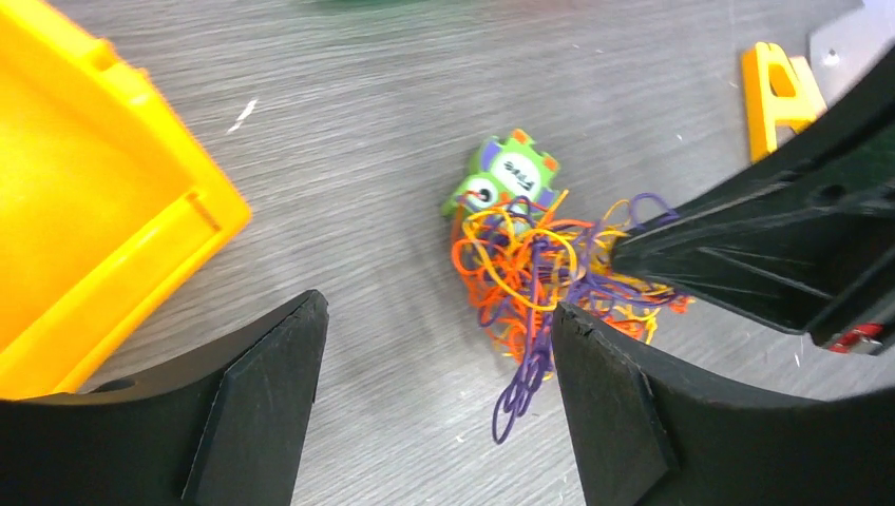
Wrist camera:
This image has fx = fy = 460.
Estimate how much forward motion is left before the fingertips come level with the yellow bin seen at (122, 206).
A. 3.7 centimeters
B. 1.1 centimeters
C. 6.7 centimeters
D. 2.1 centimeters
C.
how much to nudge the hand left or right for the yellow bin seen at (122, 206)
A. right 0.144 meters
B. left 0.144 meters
B.
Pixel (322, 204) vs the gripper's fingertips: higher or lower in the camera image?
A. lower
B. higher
B.
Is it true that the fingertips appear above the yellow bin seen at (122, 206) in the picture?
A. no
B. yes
A.
